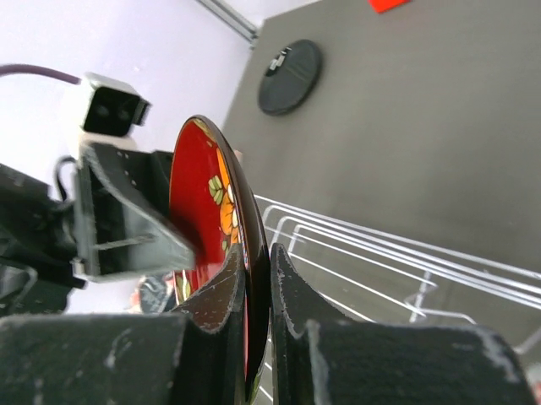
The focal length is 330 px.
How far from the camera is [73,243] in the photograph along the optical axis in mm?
270

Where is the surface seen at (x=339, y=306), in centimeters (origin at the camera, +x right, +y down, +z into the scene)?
(8.6, 12.6, 41.0)

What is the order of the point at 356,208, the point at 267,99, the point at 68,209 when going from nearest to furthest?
the point at 68,209 < the point at 356,208 < the point at 267,99

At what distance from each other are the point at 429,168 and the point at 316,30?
37.5 cm

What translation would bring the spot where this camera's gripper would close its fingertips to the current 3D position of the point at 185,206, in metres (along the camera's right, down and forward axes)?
(-0.053, -0.019, 0.074)

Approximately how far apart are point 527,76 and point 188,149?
13.85 inches

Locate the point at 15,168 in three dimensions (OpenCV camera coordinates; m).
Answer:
(-0.475, -0.069, 0.611)

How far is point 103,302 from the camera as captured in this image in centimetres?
76.1

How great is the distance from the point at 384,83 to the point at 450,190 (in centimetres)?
19.0

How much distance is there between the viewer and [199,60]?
0.77 meters

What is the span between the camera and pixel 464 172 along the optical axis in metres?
0.35

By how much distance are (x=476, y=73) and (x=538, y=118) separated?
0.09m

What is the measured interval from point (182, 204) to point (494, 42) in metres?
0.39

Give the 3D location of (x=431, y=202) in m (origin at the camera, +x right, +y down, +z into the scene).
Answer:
(0.179, -0.003, 0.366)

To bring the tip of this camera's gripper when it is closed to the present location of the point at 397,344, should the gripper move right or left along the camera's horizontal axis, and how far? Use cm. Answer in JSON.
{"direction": "right", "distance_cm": 1.6}

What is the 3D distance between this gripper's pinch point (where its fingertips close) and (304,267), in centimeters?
32.9

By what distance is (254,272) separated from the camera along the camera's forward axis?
0.11 metres

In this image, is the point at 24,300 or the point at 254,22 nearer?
the point at 24,300

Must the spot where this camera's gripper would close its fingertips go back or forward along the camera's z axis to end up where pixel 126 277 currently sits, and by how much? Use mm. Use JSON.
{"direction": "forward", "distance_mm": 75}

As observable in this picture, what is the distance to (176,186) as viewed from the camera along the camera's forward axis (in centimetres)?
22.7

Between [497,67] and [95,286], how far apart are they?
81.9 cm

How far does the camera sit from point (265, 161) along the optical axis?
603 millimetres

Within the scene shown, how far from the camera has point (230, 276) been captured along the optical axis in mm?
102

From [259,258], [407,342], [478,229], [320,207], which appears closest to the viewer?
[407,342]

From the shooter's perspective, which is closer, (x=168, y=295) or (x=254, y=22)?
(x=168, y=295)

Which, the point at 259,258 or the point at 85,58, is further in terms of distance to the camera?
the point at 85,58

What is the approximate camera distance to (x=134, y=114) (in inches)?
11.06
